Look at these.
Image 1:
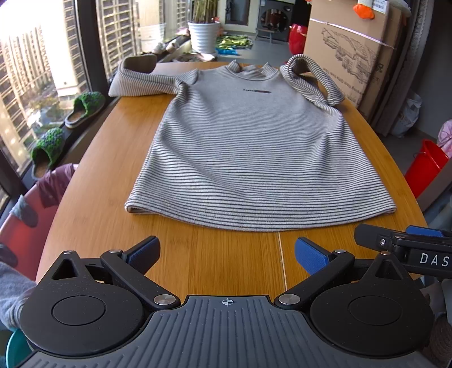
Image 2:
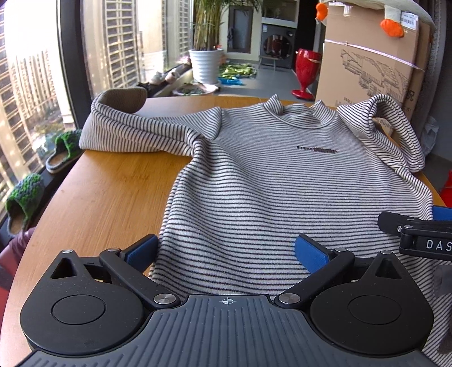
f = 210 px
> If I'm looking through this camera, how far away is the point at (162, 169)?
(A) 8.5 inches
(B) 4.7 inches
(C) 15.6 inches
A
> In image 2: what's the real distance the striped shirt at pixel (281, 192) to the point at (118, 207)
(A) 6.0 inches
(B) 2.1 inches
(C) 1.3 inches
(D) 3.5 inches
A
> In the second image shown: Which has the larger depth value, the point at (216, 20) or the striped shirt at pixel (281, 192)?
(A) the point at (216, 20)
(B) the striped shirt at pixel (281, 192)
A
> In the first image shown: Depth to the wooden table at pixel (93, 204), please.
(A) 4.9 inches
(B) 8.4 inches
B
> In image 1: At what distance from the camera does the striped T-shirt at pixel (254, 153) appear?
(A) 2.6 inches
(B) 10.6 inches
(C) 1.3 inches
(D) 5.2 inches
B
